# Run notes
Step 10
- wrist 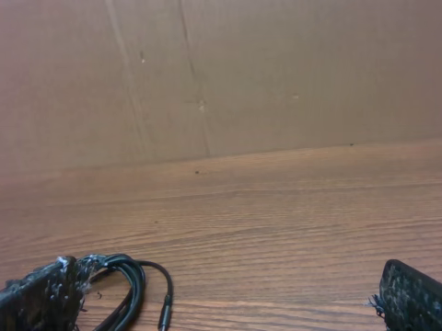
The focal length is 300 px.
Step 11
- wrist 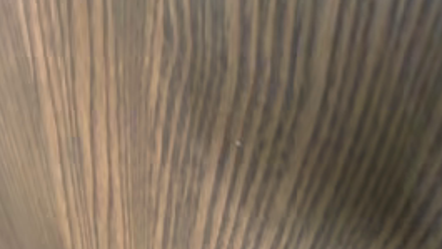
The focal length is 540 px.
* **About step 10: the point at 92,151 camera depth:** 71.9 cm.
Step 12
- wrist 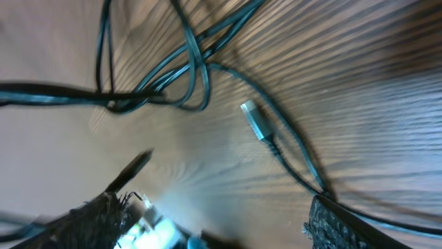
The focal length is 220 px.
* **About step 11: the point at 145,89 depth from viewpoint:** 14.1 cm.
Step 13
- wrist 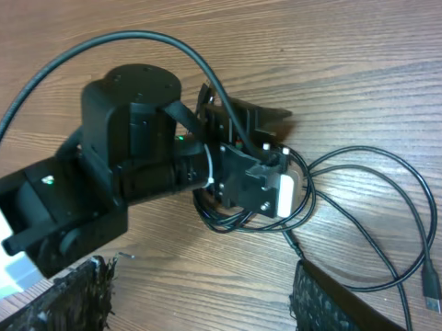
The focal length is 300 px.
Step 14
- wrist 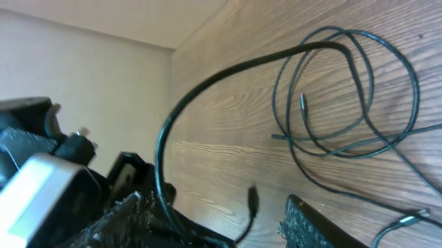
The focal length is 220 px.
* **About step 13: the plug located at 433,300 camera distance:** 30.7 cm.
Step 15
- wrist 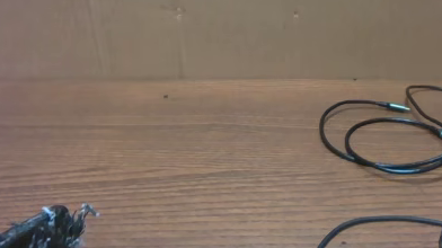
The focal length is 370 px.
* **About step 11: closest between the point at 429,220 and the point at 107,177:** The point at 429,220.
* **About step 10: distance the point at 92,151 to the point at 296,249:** 55.0 cm.
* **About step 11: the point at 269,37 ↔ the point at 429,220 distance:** 4.2 cm.
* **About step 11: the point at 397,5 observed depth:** 8.0 cm.
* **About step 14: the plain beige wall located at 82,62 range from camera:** 79.9 cm.
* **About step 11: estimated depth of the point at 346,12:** 8.6 cm.
